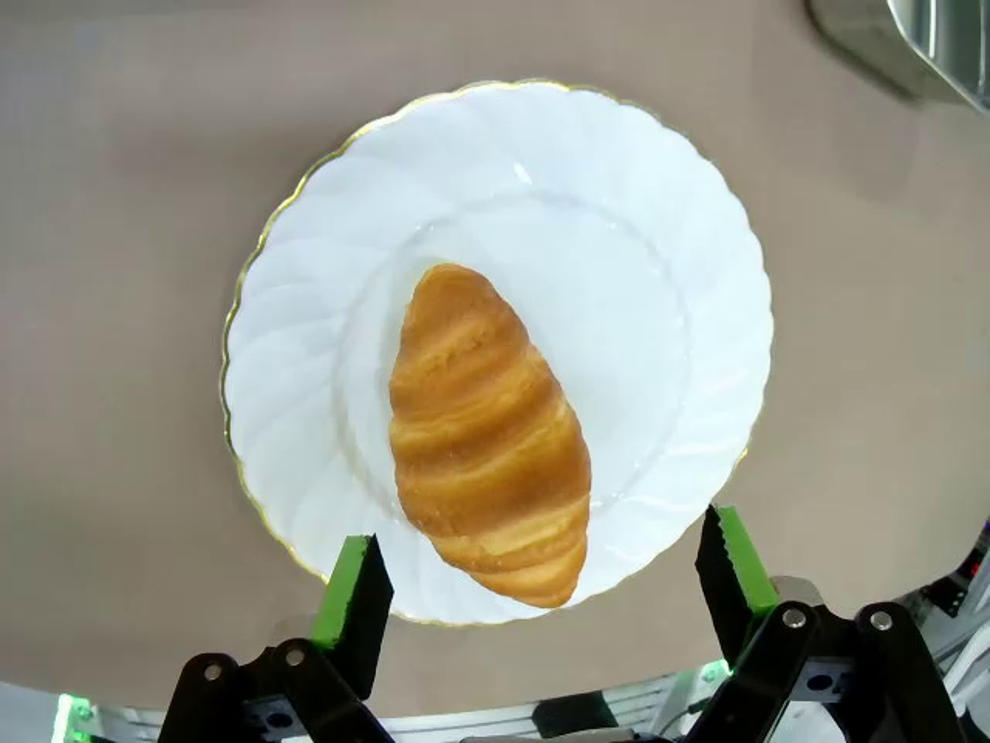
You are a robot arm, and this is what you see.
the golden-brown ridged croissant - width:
6.6 cm
